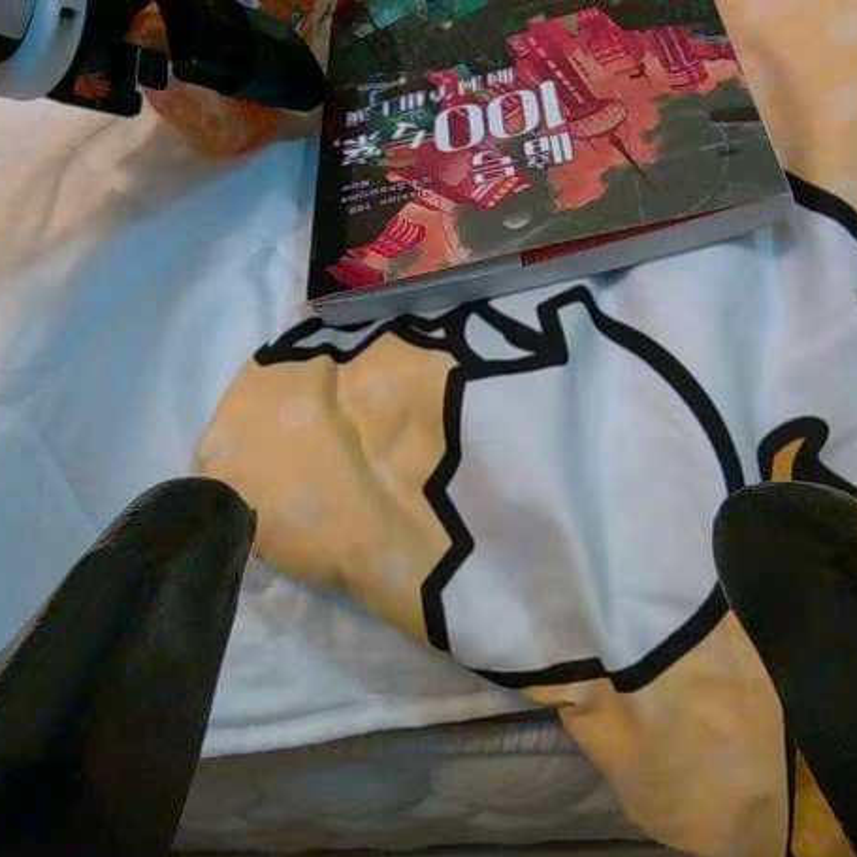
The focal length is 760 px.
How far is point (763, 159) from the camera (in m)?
0.215
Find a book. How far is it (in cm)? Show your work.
Location: (513, 145)
Endpoints: (319, 161), (776, 161)
Size in the image = 776 - 319 = 457 px
Physical size ≈ 15.0 cm
Distance from the camera = focal length × physical size / size in the image = 760 × 15.0 / 457 = 24.9 cm
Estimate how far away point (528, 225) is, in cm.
22.9
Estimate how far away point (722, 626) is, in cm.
19.1
